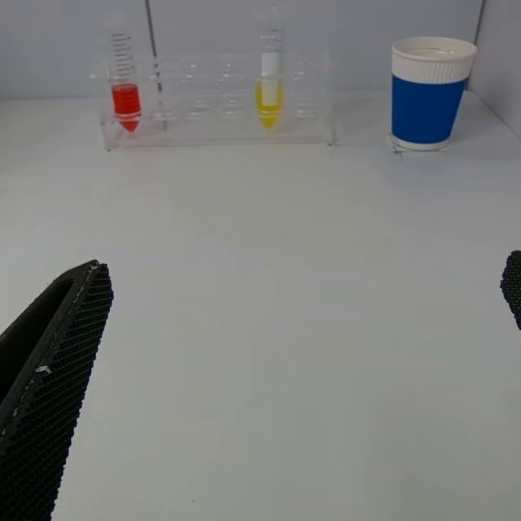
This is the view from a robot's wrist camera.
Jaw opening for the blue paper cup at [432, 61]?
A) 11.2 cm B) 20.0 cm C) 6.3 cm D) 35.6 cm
C) 6.3 cm
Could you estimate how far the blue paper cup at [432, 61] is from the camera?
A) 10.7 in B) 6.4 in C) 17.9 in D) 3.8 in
C) 17.9 in
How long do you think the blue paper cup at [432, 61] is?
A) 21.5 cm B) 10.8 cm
B) 10.8 cm
